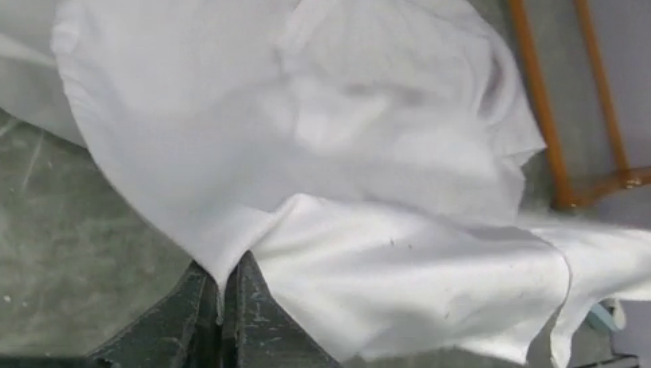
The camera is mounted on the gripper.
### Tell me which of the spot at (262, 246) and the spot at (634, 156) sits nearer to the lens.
The spot at (262, 246)

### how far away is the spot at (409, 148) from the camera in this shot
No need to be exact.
Approx. 0.50 m

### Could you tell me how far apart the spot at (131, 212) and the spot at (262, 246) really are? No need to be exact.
Approx. 0.27 m

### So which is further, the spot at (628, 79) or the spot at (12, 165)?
The spot at (628, 79)

